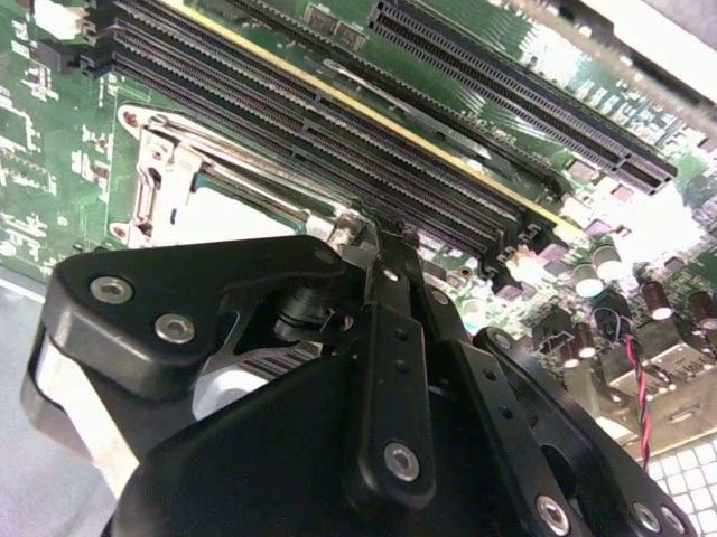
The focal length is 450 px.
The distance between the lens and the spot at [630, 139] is eleven centimetres.
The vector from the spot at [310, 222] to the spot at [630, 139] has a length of ten centimetres.
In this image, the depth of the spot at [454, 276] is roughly seventeen centimetres.
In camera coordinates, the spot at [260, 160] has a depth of fifteen centimetres.
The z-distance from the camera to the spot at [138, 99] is fourteen centimetres.
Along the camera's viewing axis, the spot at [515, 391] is eleven centimetres out.
